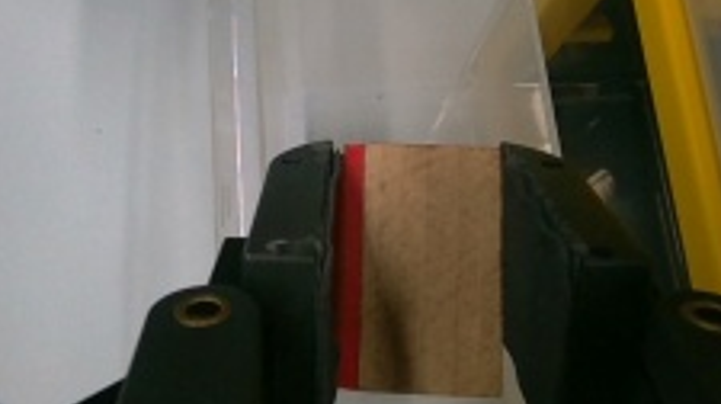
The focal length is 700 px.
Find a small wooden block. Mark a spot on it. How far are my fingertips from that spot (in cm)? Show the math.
Where the fingertips would meet: pixel (400, 188), depth: about 11.2 cm
Small wooden block: pixel (418, 216), depth: about 8.1 cm
Forward = object depth - fingertip depth = 8.1 - 11.2 = -3.1 cm
Right of the fingertips: about 0.0 cm
Down from the fingertips: about 0.2 cm
Total distance = sqrt(forward^2 + right^2 + down^2) = sqrt((-3.1)^2 + 0.0^2 + 0.2^2) = 3.1 cm
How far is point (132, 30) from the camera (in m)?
0.272
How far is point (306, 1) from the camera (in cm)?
18.3
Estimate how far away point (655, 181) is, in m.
0.239
